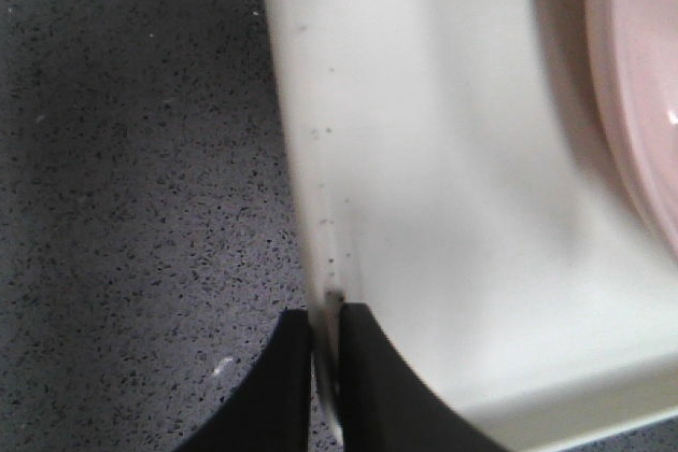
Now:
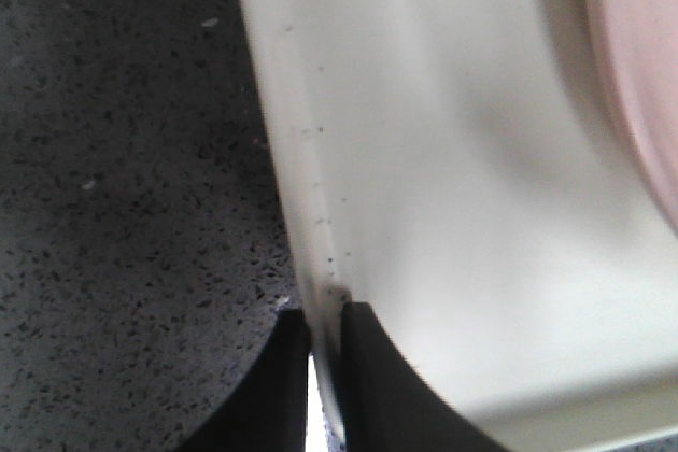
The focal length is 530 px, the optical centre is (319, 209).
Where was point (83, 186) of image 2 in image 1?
[76, 201]
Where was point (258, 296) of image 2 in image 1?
[195, 279]
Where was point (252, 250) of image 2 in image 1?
[191, 247]
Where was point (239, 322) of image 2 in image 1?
[180, 298]
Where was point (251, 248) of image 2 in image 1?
[191, 245]
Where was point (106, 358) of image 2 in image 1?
[82, 323]
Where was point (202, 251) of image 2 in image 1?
[157, 247]
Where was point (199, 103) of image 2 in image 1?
[160, 149]
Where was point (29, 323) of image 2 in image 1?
[28, 296]
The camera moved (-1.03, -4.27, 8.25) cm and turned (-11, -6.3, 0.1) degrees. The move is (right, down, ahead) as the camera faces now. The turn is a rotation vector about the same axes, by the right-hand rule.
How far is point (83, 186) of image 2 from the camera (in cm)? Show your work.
Same point in image 1: (76, 201)
Lens distortion: small
Corrected for the turn = (76, 201) rotated by (11, 6.3, -0.1) degrees = (139, 101)
Disparity in y = 101 - 186 = -85 px
Pixels from centre = 101 - 209 = -108 px
Depth = (focal length × move down - pixels from centre × move ahead) / disparity = (530 × (-4.27) - (-108) × 8.25) / (-85) = (-2263.1 - (-891)) / (-85) = -1372.1 / (-85) = 16.1 cm
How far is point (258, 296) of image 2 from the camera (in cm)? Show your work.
Same point in image 1: (195, 279)
Lens distortion: small
Corrected for the turn = (195, 279) rotated by (11, 6.3, -0.1) degrees = (256, 177)
Disparity in y = 177 - 296 = -119 px
Pixels from centre = 177 - 209 = -32 px
Depth = (focal length × move down - pixels from centre × move ahead) / disparity = (530 × (-4.27) - (-32) × 8.25) / (-119) = (-2263.1 - (-264)) / (-119) = -1999.1 / (-119) = 16.8 cm
